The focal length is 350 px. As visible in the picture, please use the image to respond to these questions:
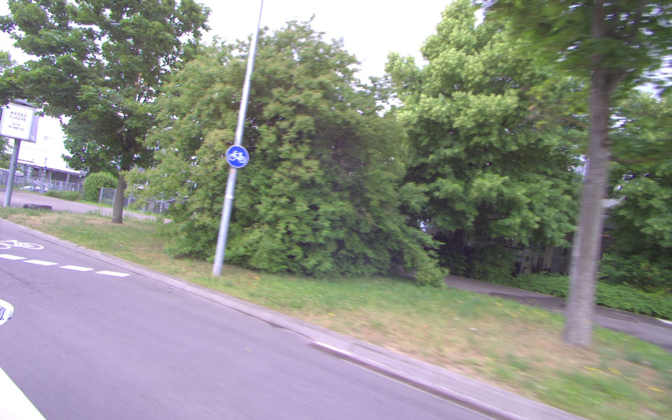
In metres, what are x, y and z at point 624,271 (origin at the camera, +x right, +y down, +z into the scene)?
(10.06, 1.76, 12.10)

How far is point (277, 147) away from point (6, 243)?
20.9ft

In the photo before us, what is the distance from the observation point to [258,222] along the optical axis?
8.02 meters

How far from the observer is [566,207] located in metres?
12.4

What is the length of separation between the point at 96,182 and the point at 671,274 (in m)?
39.6

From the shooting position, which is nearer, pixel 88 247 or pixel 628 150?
pixel 628 150

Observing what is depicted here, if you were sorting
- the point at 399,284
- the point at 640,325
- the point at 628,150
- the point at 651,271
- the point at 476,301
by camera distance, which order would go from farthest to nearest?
the point at 651,271 > the point at 640,325 > the point at 399,284 > the point at 476,301 > the point at 628,150

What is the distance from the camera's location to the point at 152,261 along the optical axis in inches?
286

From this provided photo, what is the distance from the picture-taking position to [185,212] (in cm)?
884

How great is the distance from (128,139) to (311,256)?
9.47m

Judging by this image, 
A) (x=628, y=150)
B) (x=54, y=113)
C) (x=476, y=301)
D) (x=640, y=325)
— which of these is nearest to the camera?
(x=628, y=150)

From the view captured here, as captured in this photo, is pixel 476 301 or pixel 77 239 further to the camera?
pixel 77 239

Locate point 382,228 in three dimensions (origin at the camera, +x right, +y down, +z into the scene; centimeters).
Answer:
(110, 21, 854)

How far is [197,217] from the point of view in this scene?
7362mm

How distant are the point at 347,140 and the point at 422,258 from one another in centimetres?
357

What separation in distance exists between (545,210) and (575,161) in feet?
8.86

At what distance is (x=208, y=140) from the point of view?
6.89 metres

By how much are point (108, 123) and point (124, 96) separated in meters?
2.53

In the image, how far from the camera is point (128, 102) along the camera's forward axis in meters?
9.98

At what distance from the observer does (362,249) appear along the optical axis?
886 centimetres

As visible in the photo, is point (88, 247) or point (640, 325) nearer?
point (88, 247)

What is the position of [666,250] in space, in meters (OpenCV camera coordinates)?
(11.43, 1.04, 12.01)

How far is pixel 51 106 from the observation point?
10622 mm
